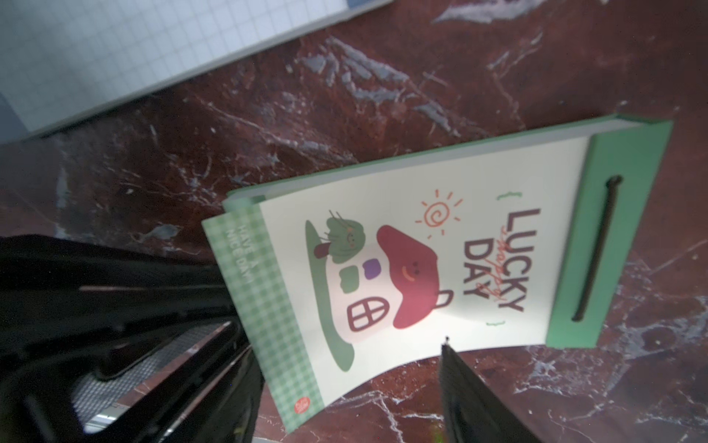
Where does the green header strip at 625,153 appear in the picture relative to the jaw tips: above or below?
Above.

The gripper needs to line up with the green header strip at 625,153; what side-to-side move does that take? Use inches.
Right: 3.3 inches.

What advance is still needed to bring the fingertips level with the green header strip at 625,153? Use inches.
0.5 inches.

